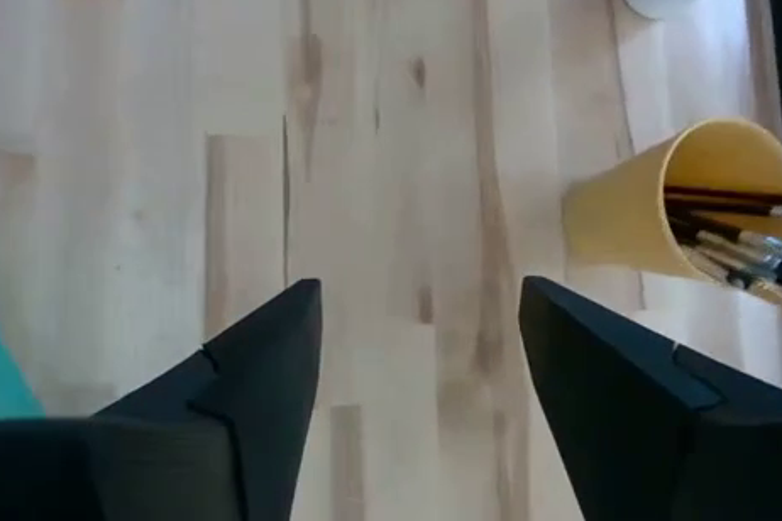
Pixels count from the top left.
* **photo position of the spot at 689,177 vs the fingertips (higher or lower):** Higher.
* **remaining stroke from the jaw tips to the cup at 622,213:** 16.9 cm.
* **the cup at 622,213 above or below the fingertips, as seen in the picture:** Above.
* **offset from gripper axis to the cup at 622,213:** 11.4 cm to the right; 4.6 cm down.
